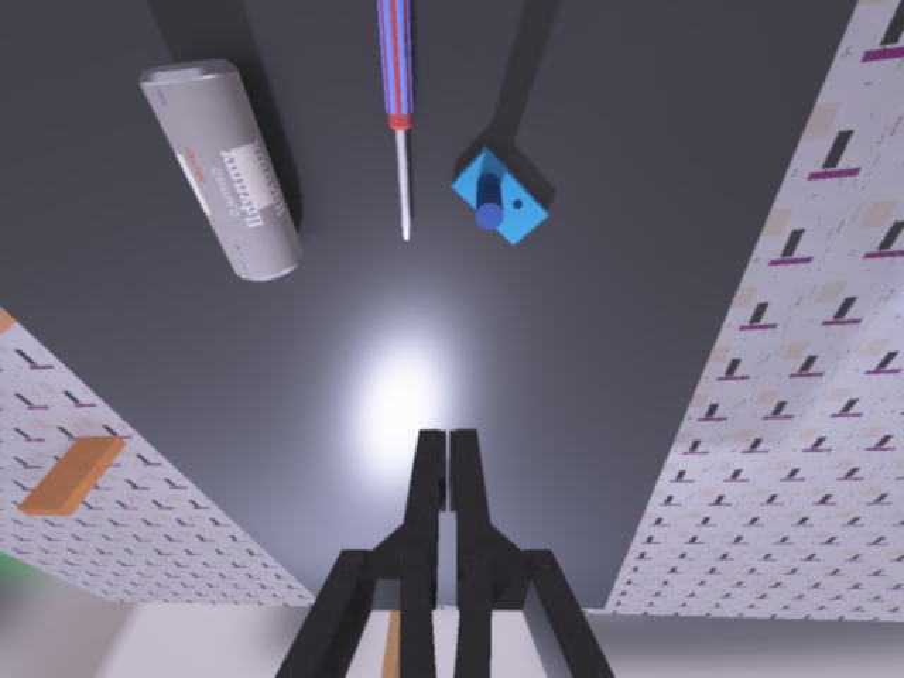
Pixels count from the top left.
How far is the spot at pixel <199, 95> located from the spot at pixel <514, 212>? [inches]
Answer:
8.2
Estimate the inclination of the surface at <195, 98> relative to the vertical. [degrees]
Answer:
62
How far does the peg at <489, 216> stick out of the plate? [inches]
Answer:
2.1
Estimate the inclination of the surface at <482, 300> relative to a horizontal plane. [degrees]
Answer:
0
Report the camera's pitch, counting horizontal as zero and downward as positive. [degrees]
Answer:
48
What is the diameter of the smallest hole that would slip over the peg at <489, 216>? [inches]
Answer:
0.7
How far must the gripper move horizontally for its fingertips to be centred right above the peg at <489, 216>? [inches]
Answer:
0.8
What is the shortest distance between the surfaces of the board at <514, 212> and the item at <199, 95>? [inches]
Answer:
4.8
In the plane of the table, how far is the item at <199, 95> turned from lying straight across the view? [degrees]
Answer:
86
